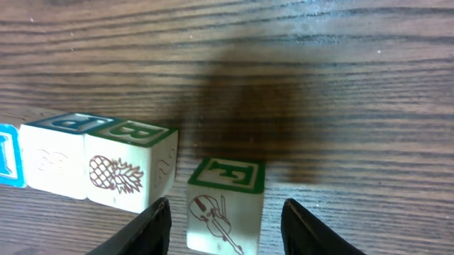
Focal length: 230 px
Operator: If a tool must reach the blue block located at (11, 170) from the side not facing the violin block located at (225, 183), is that left or right, from the camera's view?
Robot: left
Operator: Sliding the violin block located at (225, 183) straight sideways in the image until it meets the blue block located at (11, 170), which direction would it travel: left or right?
Robot: left
